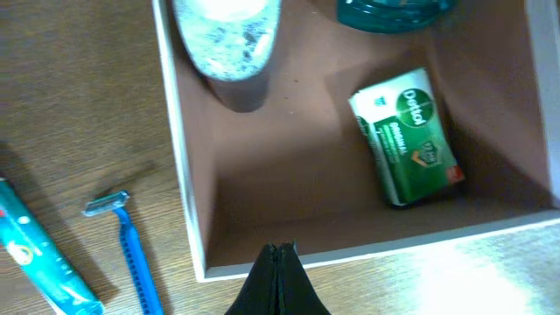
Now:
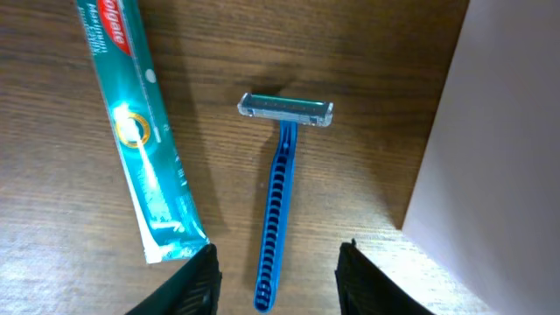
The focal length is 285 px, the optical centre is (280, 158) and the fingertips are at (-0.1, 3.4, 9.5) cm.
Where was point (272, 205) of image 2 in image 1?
[131, 263]
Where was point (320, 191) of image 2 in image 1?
[165, 240]
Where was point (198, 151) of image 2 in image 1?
[78, 248]
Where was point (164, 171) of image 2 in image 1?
[50, 271]
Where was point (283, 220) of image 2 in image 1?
[140, 270]
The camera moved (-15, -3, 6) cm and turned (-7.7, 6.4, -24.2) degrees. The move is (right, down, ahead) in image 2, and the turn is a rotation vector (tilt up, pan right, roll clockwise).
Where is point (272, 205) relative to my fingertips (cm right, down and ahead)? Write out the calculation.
Same point in image 1: (131, 263)
Lens distortion: small
Corrected for the turn = (131, 263) rotated by (7.7, -6.4, 24.2) degrees = (69, 149)
Disparity in x = 69 − 272 = -203 px
Pixels from centre = 69 − 280 = -211 px
Depth = (focal length × move right − pixels from centre × move ahead) / disparity = (285 × (-15) − (-211) × 6) / (-203) = (-4275 − (-1266)) / (-203) = -3009 / (-203) = 14.8 cm
Right of the camera = (x − centre x) × depth / focal length = (272 − 280) × 14.8 / 285 = -0.4 cm
Down from the camera = (y − centre y) × depth / focal length = (205 − 158) × 14.8 / 285 = 2.4 cm
Offset = (right, down, depth) − fingertips = (-0.4, 2.4, 14.8) − (-0.1, 3.4, 9.5) = (-0.3, -1.0, 5.3) cm
If I closed now, would that point be between the fingertips? no
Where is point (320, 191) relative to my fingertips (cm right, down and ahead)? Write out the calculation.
Same point in image 1: (165, 240)
Lens distortion: small
Corrected for the turn = (165, 240) rotated by (7.7, -6.4, 24.2) degrees = (112, 142)
Disparity in x = 112 − 320 = -208 px
Pixels from centre = 112 − 280 = -168 px
Depth = (focal length × move right − pixels from centre × move ahead) / disparity = (285 × (-15) − (-168) × 6) / (-208) = (-4275 − (-1008)) / (-208) = -3267 / (-208) = 15.7 cm
Right of the camera = (x − centre x) × depth / focal length = (320 − 280) × 15.7 / 285 = 2.2 cm
Down from the camera = (y − centre y) × depth / focal length = (191 − 158) × 15.7 / 285 = 1.8 cm
Offset = (right, down, depth) − fingertips = (2.2, 1.8, 15.7) − (-0.1, 3.4, 9.5) = (2.3, -1.6, 6.2) cm
If I closed now, would that point be between the fingertips? no
